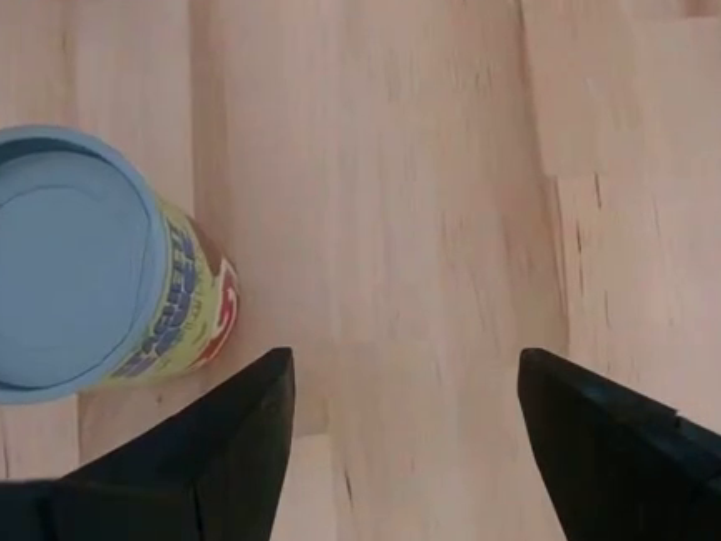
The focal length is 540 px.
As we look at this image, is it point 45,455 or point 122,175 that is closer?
point 122,175

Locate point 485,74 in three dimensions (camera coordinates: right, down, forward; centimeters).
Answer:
(5.1, -8.1, 22.1)

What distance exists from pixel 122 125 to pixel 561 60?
0.594ft

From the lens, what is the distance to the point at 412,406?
199mm

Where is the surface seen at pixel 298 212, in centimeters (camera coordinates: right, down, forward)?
(-2.4, -2.3, 21.0)

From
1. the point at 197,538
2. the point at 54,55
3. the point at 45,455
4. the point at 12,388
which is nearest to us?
the point at 197,538

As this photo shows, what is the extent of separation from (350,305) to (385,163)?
58mm

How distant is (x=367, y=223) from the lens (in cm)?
21.0

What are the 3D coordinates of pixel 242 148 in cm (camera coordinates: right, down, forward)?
(-4.7, -4.8, 21.4)

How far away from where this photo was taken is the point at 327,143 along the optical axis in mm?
215

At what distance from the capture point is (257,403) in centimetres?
7.8

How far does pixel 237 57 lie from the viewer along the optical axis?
220mm

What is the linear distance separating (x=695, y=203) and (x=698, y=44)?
0.07 meters

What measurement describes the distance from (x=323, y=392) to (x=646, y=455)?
14.5 cm

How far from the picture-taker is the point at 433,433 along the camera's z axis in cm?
19.8

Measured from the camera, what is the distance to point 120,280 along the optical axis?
0.12 m

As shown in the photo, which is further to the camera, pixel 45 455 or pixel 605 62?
pixel 605 62

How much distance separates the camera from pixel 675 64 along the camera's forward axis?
22.2cm

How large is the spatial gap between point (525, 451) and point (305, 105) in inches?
6.24

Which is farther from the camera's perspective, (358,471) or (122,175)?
(358,471)

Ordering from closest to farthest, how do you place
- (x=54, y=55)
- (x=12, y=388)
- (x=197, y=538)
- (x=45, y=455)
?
(x=197, y=538)
(x=12, y=388)
(x=45, y=455)
(x=54, y=55)

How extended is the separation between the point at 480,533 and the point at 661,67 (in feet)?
0.66

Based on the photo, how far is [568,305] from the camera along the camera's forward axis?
8.12 inches
